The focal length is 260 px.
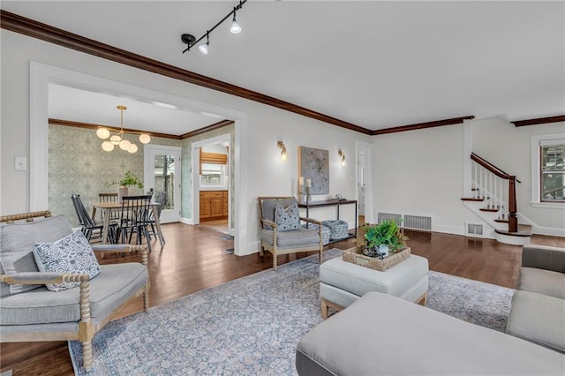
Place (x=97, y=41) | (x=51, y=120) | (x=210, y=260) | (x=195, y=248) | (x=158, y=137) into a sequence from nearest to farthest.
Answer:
(x=97, y=41), (x=210, y=260), (x=195, y=248), (x=51, y=120), (x=158, y=137)

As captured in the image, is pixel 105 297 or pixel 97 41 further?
pixel 97 41

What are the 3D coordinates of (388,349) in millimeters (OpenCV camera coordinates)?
(449, 680, 1083)

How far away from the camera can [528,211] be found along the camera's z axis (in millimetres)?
5605

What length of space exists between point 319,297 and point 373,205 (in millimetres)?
4947

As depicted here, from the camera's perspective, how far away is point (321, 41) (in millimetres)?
2582

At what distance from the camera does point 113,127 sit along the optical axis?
6188mm

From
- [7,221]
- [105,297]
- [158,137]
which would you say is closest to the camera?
[105,297]

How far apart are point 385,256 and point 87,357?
2223 mm

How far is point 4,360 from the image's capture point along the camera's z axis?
1692 millimetres

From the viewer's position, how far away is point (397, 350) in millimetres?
1068

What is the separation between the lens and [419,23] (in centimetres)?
227

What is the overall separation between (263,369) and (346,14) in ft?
8.95

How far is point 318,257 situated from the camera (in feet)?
13.0

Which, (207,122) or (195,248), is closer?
(195,248)

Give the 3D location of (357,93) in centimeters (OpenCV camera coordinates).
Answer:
(118, -150, 405)

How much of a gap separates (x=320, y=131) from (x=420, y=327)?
4605 millimetres

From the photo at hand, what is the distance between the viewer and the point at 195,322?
214 cm

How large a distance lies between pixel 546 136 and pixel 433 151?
2162 millimetres

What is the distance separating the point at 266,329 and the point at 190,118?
14.9ft

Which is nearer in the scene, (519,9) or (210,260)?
(519,9)

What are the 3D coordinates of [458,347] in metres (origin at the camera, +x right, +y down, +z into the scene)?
(0.75, 0.68, 1.09)

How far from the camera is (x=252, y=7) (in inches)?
81.4
